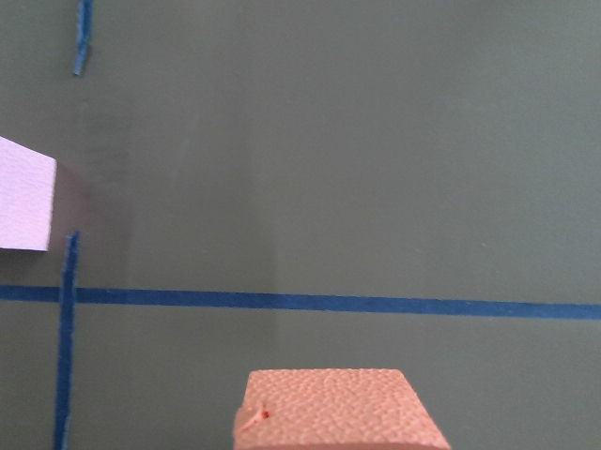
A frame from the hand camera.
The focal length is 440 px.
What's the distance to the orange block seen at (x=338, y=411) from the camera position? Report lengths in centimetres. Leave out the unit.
11.0
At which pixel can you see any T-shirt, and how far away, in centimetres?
No T-shirt in this image
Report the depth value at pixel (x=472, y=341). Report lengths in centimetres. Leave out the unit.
27.1
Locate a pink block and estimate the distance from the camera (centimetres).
(x=23, y=196), 25.6 cm
